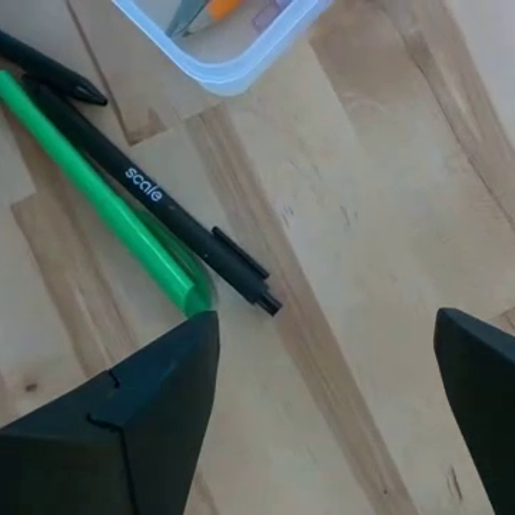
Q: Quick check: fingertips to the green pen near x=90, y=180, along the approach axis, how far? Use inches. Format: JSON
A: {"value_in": 3.6}
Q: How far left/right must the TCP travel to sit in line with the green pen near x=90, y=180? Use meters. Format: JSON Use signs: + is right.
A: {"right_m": -0.093}
